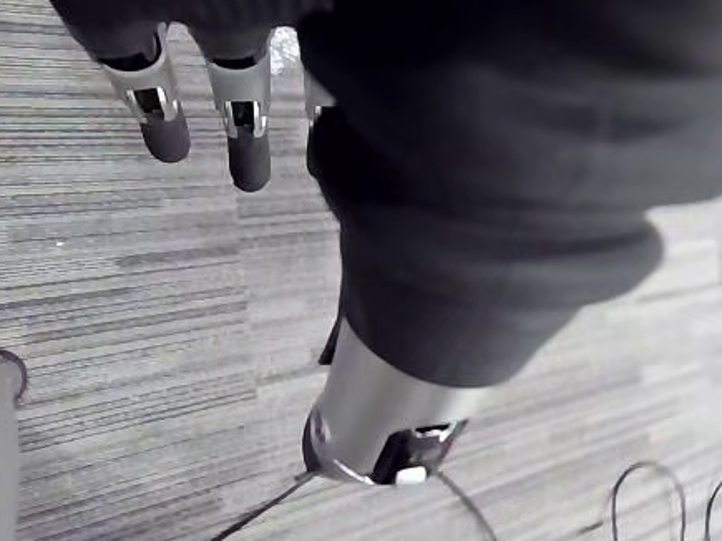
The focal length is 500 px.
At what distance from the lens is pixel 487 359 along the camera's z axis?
0.328 ft

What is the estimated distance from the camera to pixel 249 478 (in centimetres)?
64.6

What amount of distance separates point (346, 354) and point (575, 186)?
62 millimetres

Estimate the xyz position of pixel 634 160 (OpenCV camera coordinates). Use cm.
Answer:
(3.5, -1.4, 7.0)

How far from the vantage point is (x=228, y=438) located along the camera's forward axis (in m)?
0.629

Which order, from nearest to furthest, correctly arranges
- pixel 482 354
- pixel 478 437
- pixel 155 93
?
pixel 482 354 < pixel 155 93 < pixel 478 437

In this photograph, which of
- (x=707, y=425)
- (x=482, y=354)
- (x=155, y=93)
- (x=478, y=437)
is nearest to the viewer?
(x=482, y=354)

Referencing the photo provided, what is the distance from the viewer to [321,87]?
8.0cm

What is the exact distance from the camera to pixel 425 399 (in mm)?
109

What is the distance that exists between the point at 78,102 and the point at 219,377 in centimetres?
35.9

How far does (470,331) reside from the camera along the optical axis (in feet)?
0.305

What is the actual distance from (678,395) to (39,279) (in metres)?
0.999

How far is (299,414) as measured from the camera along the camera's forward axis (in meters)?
0.676

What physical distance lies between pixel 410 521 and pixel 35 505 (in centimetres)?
50.3

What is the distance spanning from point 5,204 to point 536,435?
759mm

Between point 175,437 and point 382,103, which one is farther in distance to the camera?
point 175,437

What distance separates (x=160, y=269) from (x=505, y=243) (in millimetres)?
563

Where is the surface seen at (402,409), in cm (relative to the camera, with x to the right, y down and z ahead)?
(0.9, 3.0, 11.4)

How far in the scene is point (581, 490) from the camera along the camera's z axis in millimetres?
844

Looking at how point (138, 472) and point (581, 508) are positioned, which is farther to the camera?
point (581, 508)

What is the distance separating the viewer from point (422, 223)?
8.0cm

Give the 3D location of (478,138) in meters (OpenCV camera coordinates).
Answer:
(0.016, -0.018, 0.069)
